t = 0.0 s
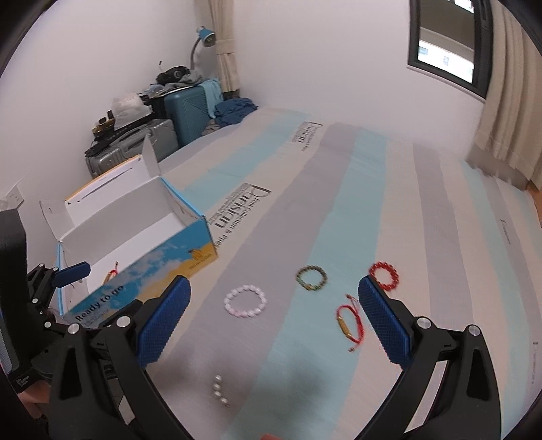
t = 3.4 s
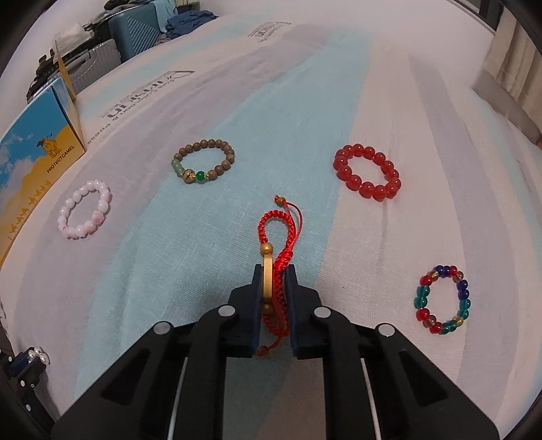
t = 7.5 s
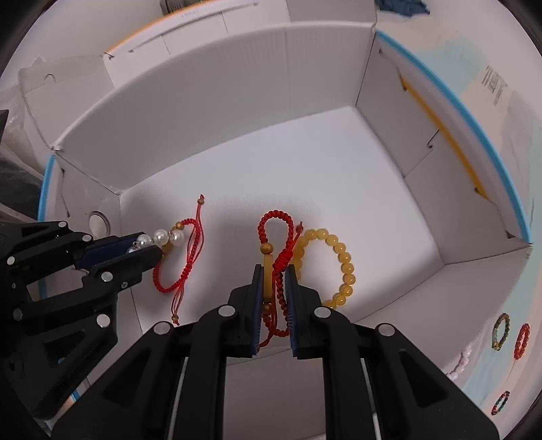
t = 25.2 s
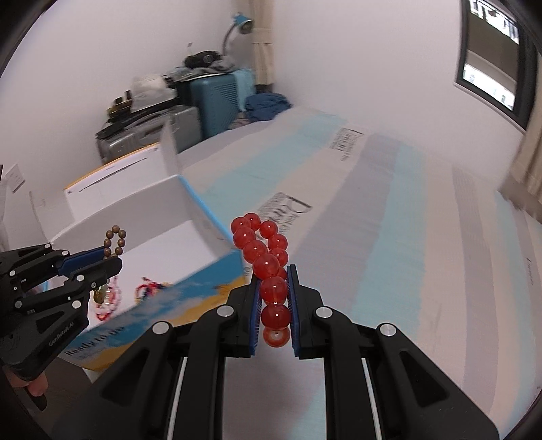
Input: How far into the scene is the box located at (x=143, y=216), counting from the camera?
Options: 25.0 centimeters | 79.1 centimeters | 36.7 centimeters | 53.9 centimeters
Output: 36.7 centimeters
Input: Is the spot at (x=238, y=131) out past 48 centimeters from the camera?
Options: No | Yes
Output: Yes
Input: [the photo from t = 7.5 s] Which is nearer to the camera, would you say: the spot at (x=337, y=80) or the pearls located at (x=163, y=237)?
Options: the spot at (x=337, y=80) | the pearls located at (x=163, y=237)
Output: the pearls located at (x=163, y=237)
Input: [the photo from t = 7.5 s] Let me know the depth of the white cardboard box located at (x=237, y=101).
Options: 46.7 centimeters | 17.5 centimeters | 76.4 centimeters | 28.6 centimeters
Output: 17.5 centimeters
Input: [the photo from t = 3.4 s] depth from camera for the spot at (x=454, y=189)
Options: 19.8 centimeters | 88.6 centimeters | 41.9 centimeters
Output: 19.8 centimeters
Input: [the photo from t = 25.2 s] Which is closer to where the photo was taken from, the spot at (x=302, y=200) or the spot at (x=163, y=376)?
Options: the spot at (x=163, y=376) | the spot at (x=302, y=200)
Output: the spot at (x=163, y=376)
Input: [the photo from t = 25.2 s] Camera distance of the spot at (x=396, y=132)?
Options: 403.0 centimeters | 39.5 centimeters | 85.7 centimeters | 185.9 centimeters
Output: 85.7 centimeters
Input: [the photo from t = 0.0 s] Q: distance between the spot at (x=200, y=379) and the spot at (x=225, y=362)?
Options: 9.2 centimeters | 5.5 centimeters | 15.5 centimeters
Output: 5.5 centimeters
